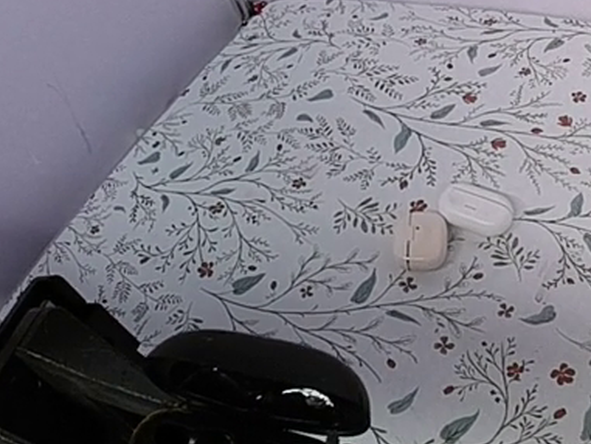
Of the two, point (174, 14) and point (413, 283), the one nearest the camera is point (413, 283).
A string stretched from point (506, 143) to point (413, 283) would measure 17cm.
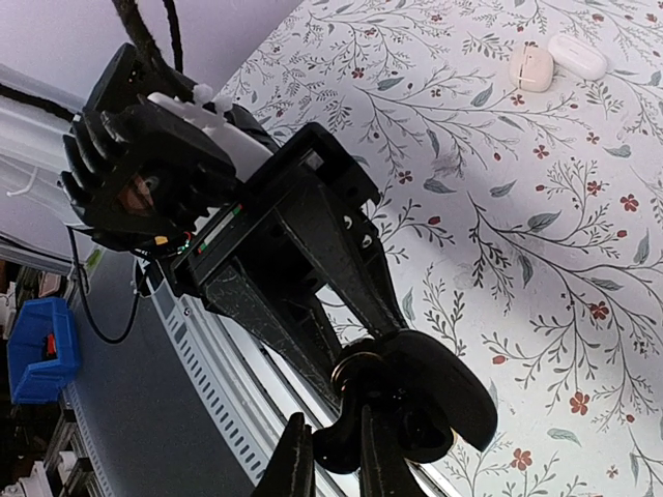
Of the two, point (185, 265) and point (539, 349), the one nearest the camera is point (185, 265).
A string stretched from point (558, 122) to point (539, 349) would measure 20cm.
